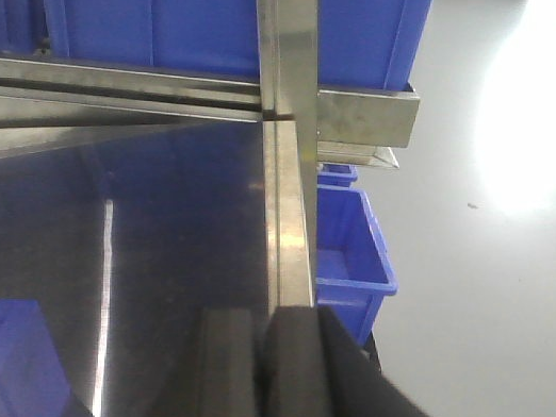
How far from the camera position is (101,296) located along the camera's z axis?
0.358 m

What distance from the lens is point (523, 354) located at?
114.8cm

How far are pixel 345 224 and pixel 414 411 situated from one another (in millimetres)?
1137

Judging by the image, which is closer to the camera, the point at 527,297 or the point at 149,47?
the point at 149,47

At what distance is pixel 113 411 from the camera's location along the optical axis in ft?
0.928

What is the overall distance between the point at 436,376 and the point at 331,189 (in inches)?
17.40

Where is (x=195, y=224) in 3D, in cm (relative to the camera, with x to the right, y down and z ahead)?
(-6.7, 1.4, 43.1)

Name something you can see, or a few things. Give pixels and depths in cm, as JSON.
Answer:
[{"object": "small blue bin", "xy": [347, 255], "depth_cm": 120.9}]

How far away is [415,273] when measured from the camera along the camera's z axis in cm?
136.4

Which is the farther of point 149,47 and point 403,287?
point 403,287

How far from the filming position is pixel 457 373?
3.645 ft

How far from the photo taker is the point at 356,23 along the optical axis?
2.051 feet

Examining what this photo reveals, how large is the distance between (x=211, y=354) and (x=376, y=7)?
0.594 meters

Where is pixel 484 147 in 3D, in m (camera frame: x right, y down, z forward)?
(0.729, -0.217, 1.910)

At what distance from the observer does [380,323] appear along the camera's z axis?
1.226 m

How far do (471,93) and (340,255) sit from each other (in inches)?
56.18

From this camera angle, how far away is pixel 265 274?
375 mm

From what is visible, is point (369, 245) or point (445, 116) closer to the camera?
point (369, 245)
